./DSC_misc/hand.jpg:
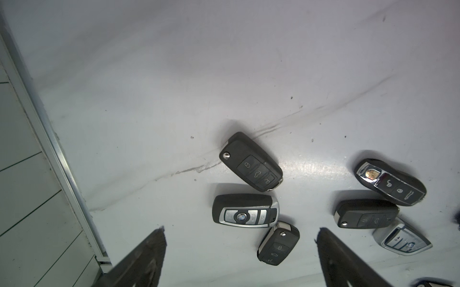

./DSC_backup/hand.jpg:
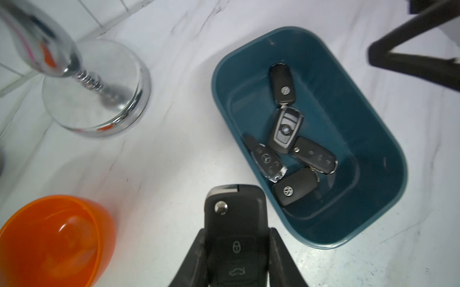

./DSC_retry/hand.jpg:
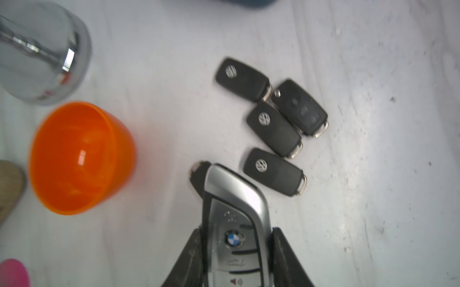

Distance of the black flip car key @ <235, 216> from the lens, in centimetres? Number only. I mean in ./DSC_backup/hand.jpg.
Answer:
8
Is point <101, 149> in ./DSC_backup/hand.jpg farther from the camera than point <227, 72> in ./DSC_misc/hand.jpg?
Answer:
yep
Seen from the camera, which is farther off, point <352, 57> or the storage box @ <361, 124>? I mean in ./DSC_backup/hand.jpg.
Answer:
point <352, 57>
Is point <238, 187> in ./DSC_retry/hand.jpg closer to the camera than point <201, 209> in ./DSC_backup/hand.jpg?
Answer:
yep
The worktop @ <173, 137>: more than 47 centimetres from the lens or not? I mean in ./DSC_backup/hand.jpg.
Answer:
nope
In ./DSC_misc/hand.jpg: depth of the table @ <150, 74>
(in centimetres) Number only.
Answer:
13
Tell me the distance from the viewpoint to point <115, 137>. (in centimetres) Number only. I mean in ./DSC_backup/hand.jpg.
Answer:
24
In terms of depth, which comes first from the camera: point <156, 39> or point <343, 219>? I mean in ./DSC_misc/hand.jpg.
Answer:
point <156, 39>
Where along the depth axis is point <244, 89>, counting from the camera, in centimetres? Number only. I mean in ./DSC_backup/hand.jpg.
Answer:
26
